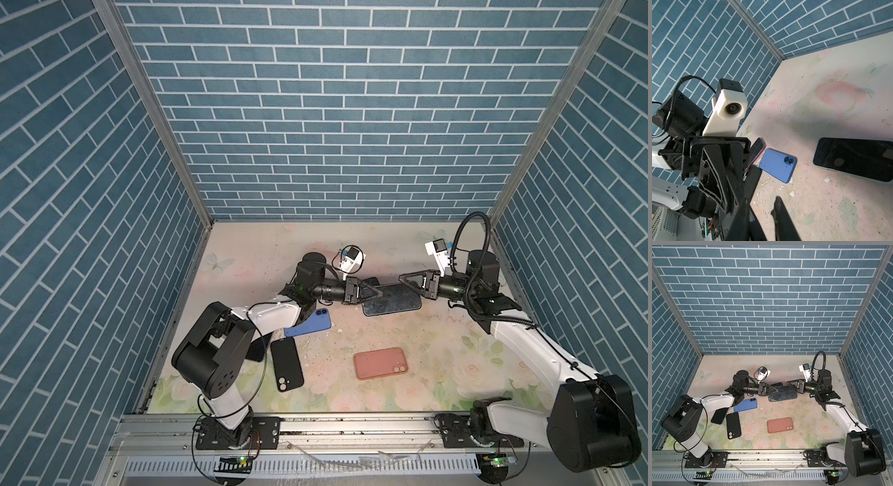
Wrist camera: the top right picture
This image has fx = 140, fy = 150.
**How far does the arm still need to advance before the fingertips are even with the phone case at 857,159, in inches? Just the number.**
5.8

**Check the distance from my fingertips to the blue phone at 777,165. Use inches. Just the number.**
13.2

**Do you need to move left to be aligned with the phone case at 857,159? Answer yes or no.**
no

